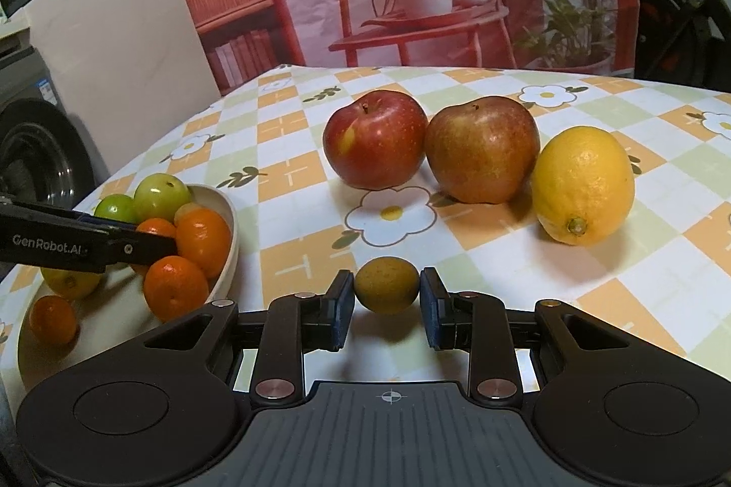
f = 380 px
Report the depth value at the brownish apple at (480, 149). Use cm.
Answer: 18.7 centimeters
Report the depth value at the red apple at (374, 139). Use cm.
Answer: 21.5 centimeters
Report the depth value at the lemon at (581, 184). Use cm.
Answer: 15.0 centimeters
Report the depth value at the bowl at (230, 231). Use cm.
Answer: 20.9 centimeters
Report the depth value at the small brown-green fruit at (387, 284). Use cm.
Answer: 13.2 centimeters
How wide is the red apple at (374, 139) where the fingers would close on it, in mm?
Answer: 66 millimeters
